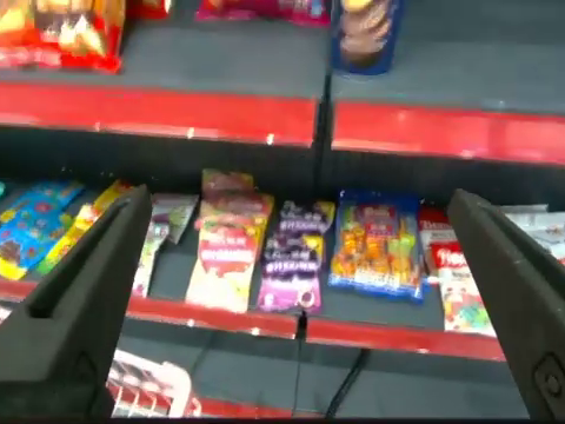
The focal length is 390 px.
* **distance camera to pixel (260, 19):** 19 inches
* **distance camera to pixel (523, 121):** 13 inches
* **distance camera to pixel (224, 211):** 30 inches
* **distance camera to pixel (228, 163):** 31 inches
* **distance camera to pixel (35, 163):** 33 inches
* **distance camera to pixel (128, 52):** 16 inches
